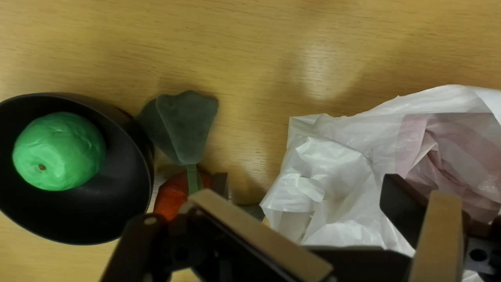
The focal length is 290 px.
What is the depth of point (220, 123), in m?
0.332
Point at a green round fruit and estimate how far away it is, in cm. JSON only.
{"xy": [60, 147], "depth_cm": 27.3}
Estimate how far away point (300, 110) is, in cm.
32.6
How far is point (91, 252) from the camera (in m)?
0.419
